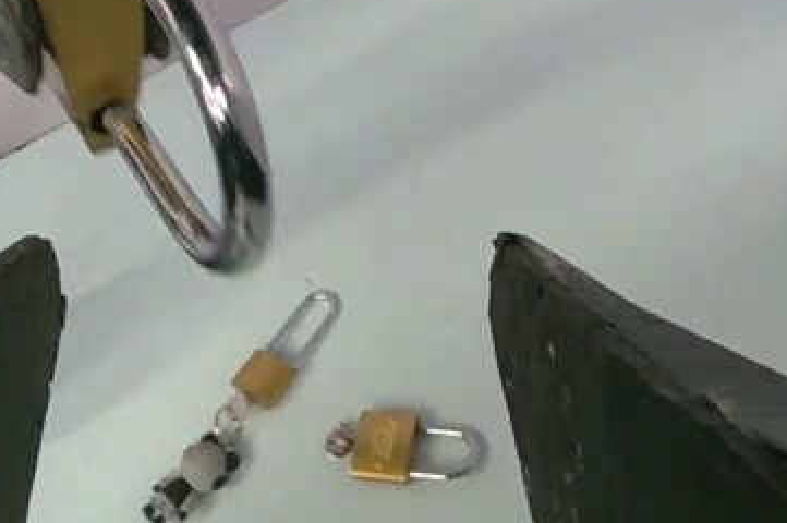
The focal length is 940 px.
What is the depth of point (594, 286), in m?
0.117
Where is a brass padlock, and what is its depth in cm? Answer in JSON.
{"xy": [376, 441], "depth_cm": 49.4}
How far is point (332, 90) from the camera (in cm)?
70.4
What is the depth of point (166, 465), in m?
0.540
